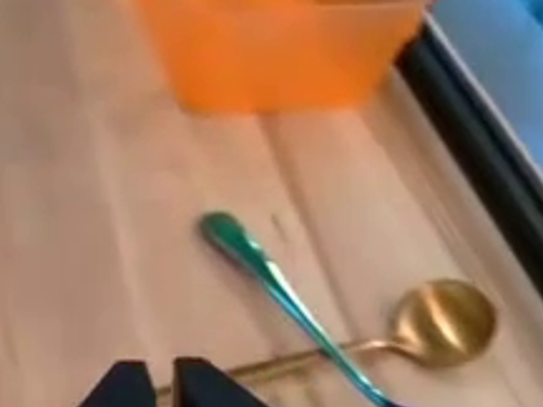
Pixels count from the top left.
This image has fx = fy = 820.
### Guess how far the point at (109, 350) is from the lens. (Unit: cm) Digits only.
31.6

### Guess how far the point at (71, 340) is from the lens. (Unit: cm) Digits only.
31.4

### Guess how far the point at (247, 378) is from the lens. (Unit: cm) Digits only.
32.3

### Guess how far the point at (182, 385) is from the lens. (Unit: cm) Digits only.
9.4

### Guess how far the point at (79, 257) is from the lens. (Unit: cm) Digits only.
34.5

